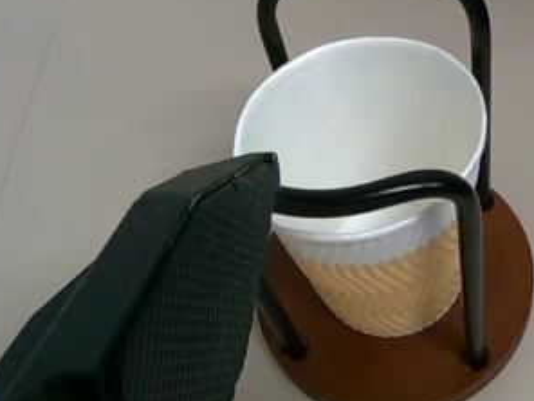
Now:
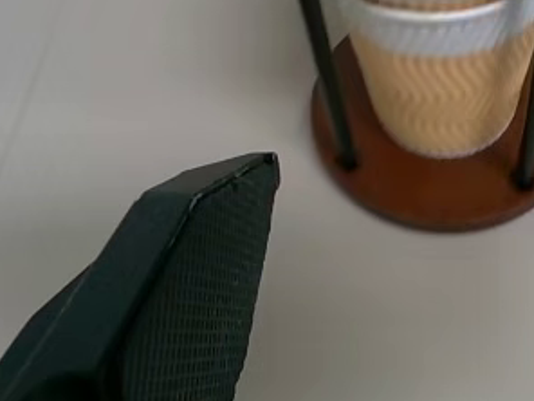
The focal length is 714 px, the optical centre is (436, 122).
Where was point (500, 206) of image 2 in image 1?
[454, 388]
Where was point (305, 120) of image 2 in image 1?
hidden
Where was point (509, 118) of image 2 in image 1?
[452, 298]
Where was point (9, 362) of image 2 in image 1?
on the gripper
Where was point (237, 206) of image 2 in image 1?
on the gripper
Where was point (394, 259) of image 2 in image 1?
out of view
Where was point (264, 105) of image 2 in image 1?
hidden
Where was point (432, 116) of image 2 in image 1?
[371, 309]
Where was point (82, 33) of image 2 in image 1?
[19, 227]
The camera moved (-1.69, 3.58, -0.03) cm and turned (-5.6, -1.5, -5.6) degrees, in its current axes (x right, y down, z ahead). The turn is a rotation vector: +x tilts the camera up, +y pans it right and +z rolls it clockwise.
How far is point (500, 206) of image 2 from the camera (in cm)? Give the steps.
Match in image 1: (454, 388)
Lens distortion: small
Without the rotation = (454, 388) rotated by (5.6, 1.5, 5.6) degrees = (450, 313)
Shift in y = 313 - 206 = 107 px
Pixels from centre = 313 - 122 = 191 px
Depth = (focal length × move down - pixels from centre × move ahead) / shift = (714 × 3.58 - 191 × (-0.03)) / 107 = (2556.12 - (-5.73)) / 107 = 2561.85 / 107 = 23.9 cm
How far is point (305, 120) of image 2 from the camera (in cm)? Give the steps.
Match in image 1: hidden, so can't triangulate
Depth ≈ 27.2 cm
